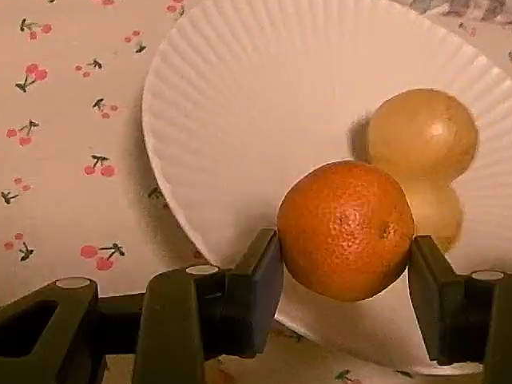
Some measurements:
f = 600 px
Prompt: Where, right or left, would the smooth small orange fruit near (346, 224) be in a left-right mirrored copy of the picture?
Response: Left.

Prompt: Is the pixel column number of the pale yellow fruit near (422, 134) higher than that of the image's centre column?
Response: Yes.

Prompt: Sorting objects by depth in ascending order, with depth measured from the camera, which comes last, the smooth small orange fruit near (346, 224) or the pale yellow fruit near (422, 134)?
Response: The pale yellow fruit.

